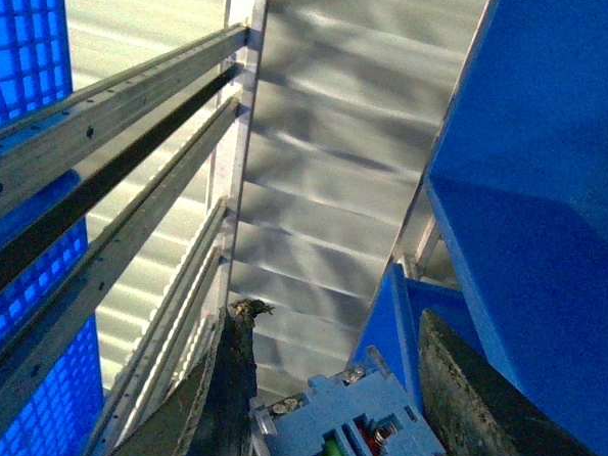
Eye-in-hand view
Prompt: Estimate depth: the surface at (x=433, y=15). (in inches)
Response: About 29.4 inches

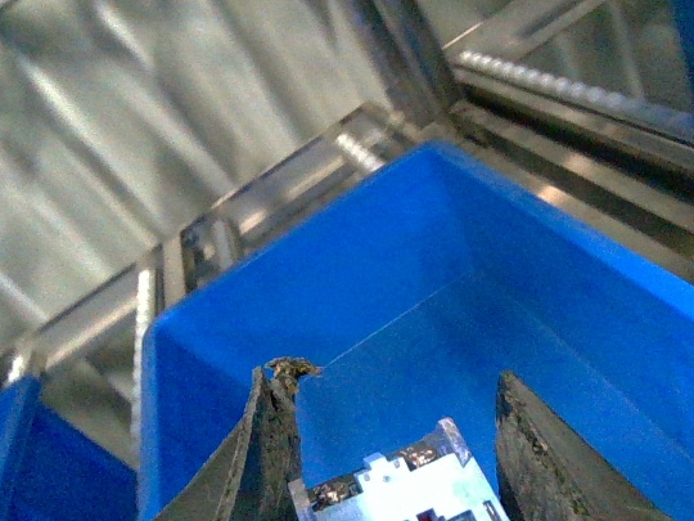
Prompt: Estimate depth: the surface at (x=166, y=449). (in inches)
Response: About 14.0 inches

